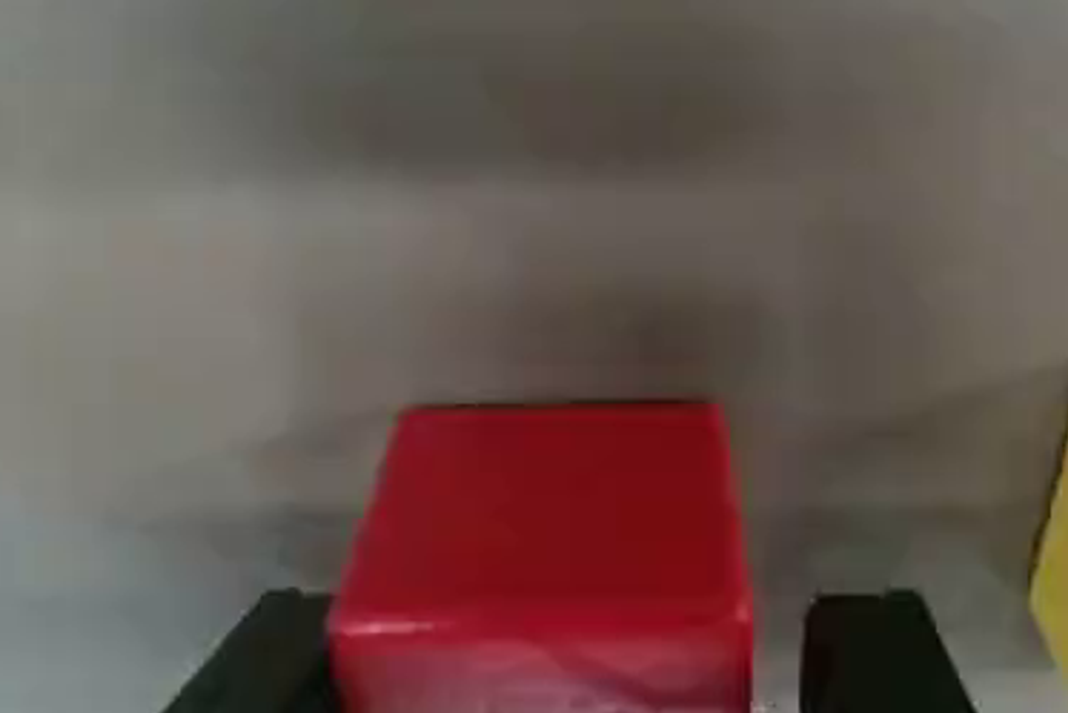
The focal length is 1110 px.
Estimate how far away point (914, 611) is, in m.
0.135
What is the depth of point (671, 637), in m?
0.122
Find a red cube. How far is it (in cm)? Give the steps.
Position in the image: (542, 602)
Edge pixels: (333, 650), (748, 650)
Apparent size = 748 - 333 = 415 px
Actual size ~ 4.6 cm
Distance from the camera = focal length * actual size / apparent size = 1110 * 4.6 / 415 = 12.3 cm
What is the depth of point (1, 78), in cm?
14.4
